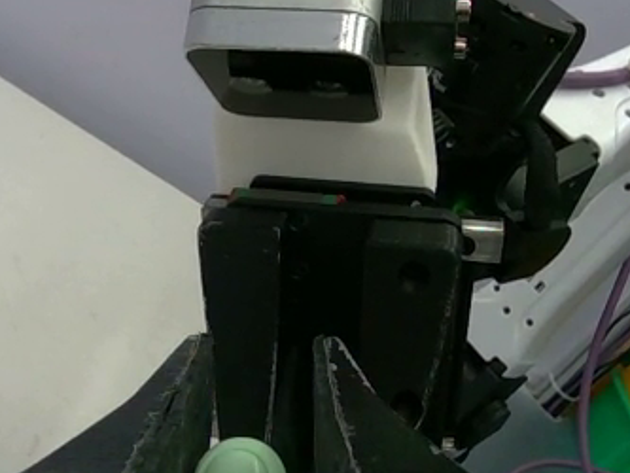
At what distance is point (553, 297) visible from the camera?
1.702 ft

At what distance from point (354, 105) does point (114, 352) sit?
1.391 feet

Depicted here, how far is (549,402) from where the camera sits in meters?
0.87

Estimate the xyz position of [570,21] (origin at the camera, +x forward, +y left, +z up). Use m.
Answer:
(0.248, -0.087, 0.073)

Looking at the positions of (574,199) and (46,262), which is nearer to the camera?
(574,199)

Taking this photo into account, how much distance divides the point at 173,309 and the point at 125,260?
0.206ft

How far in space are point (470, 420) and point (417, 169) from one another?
1.272ft

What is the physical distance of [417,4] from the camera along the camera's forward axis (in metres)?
0.16

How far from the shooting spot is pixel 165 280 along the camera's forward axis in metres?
0.66

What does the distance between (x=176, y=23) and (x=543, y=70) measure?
1.983 feet

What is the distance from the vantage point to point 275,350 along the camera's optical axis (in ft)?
0.61

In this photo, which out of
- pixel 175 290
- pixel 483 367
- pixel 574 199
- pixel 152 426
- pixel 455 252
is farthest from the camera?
pixel 175 290

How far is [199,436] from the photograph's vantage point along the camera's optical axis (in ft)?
0.38

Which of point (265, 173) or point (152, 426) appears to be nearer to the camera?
point (152, 426)

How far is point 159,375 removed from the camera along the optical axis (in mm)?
116

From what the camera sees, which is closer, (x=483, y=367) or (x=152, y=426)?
(x=152, y=426)

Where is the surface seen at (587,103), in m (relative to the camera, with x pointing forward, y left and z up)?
(0.362, -0.134, 0.066)

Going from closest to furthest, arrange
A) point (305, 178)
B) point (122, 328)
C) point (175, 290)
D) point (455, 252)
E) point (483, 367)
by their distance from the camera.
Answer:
point (455, 252) → point (305, 178) → point (483, 367) → point (122, 328) → point (175, 290)

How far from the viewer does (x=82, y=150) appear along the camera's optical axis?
2.455 feet

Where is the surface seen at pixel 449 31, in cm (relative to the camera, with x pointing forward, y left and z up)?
(16.0, -2.9, 4.5)

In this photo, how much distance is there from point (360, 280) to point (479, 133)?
8.9 cm

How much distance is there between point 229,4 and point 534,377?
80.3cm

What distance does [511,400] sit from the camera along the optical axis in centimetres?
86.0
